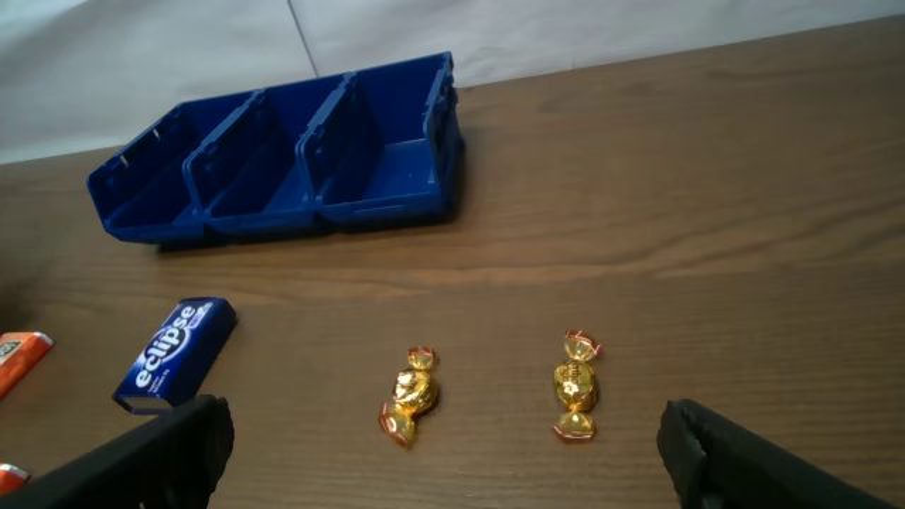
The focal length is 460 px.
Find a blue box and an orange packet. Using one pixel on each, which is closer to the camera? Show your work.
Blue box: at (164, 376), depth ≈ 27.3 cm
Orange packet: at (23, 345), depth ≈ 34.1 cm
Depths: 27.3 < 34.1
Closer to the camera: blue box
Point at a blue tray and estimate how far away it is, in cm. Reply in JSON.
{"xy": [321, 154], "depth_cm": 36.0}
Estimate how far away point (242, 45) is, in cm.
56.2
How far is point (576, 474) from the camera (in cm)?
20.6
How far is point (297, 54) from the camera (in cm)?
56.0
